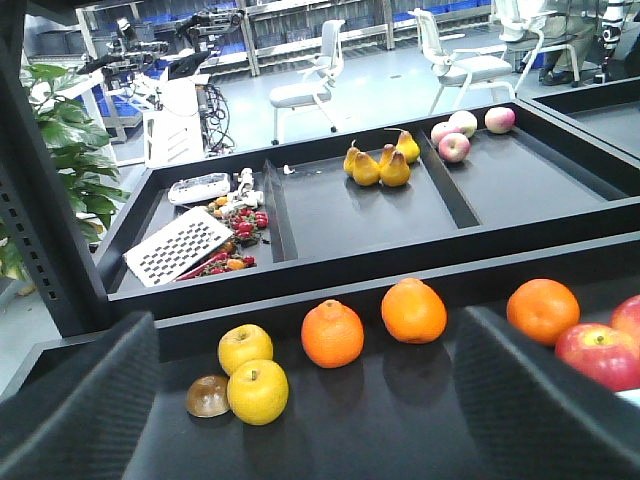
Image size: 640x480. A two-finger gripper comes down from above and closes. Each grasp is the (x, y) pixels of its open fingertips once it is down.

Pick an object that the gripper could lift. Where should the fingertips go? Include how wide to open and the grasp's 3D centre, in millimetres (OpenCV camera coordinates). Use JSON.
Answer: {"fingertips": [[226, 405], [291, 383]], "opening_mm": 90, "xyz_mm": [-66, 234, 664]}

